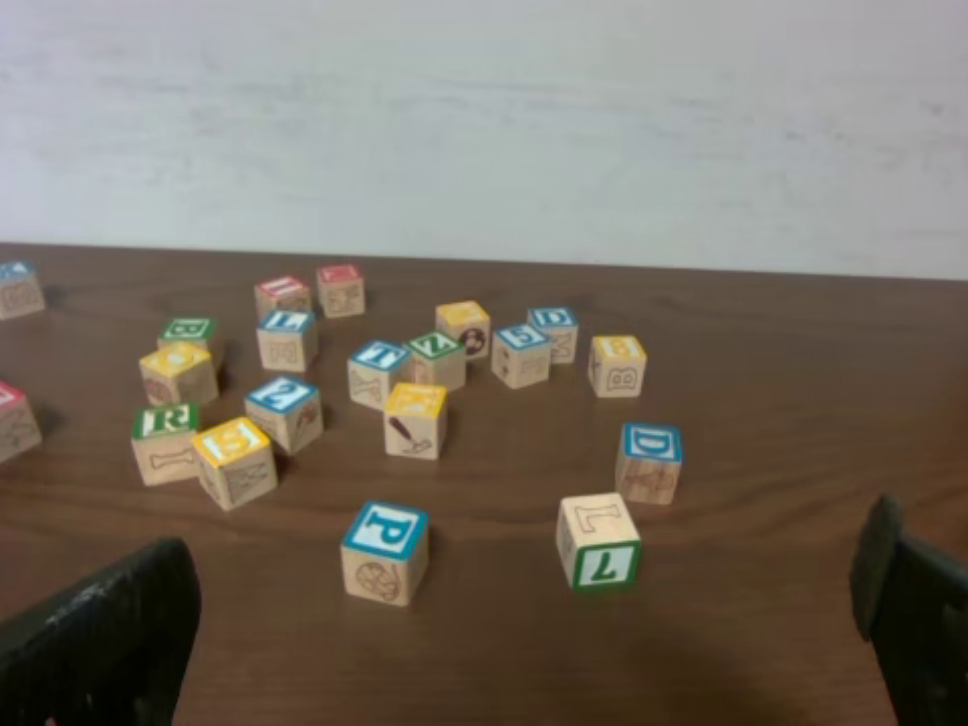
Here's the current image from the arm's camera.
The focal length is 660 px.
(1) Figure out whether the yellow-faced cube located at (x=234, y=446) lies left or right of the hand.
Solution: Left
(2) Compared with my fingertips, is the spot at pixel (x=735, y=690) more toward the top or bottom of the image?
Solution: Bottom
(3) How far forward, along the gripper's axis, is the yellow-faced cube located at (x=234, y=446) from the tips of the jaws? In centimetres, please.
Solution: 20.2 cm
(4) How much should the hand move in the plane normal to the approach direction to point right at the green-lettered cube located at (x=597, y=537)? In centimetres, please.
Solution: 3.2 cm right and 11.9 cm down
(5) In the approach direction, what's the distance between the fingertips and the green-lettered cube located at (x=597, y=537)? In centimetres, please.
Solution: 15.7 cm
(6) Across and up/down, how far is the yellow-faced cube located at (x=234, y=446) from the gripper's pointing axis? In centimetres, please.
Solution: 14.3 cm left and 10.1 cm down
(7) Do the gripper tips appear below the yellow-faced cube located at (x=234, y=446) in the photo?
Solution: Yes
